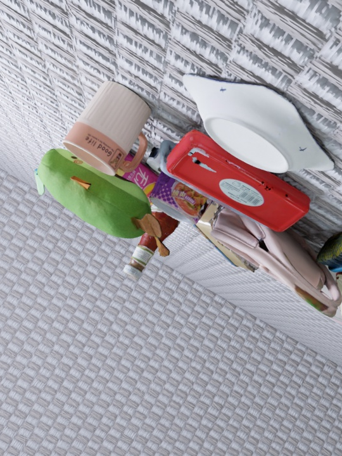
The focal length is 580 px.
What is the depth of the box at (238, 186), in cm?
81.0
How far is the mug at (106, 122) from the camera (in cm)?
82.4
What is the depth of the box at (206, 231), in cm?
103.7
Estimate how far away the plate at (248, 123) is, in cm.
65.8
